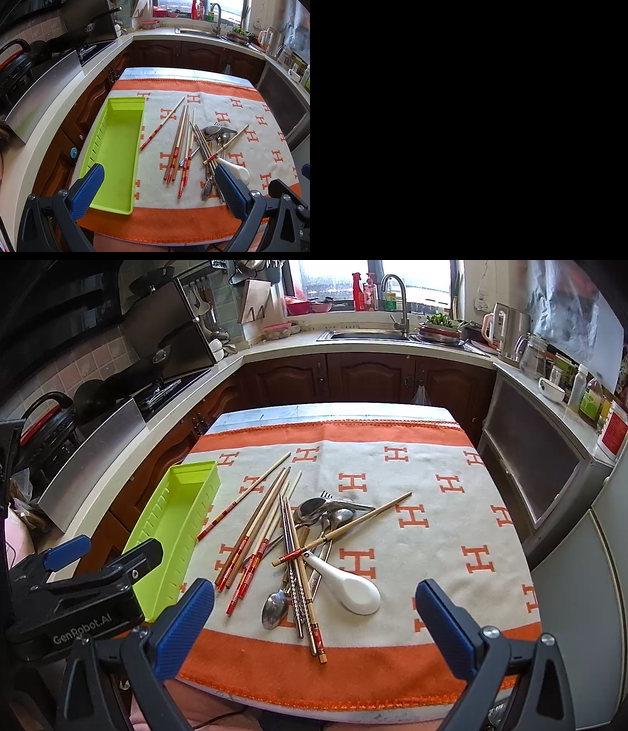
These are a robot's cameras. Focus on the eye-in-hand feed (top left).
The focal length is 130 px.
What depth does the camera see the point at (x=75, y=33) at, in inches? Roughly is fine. About 17 inches.
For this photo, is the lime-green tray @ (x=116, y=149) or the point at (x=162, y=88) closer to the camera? The lime-green tray @ (x=116, y=149).
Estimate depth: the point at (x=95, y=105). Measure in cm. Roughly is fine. About 51 centimeters.
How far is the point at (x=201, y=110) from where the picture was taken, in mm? About 392 millimeters.
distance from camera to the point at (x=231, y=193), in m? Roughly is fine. About 0.07 meters.
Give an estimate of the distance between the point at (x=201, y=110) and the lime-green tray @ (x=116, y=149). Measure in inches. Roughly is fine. About 11 inches.
